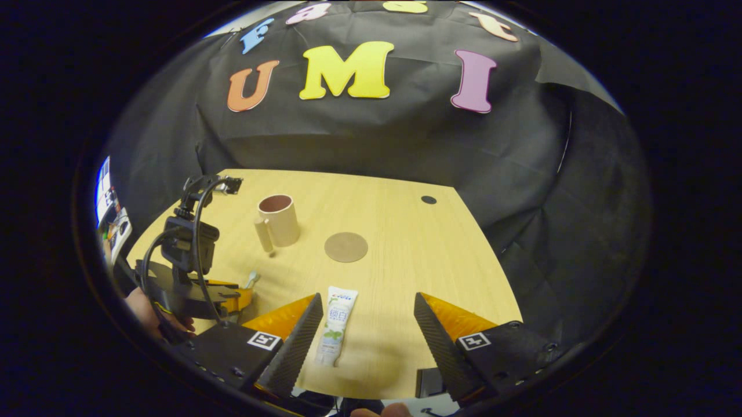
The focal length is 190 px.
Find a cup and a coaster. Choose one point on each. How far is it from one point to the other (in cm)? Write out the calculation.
Cup: at (276, 225), depth: about 30.9 cm
Coaster: at (346, 247), depth: about 36.9 cm
Difference in the image plane: about 13.2 cm
Depth difference = 36.9 - 30.9 = 6.0 cm
Straight-line distance = sqrt(difference in the image plane^2 + depth difference^2) = sqrt(13.2^2 + 6.0^2) = 14.5 cm
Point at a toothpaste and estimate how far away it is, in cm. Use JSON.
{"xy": [341, 297], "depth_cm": 25.9}
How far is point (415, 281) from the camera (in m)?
0.311
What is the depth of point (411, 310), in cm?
25.6
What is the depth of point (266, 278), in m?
0.272
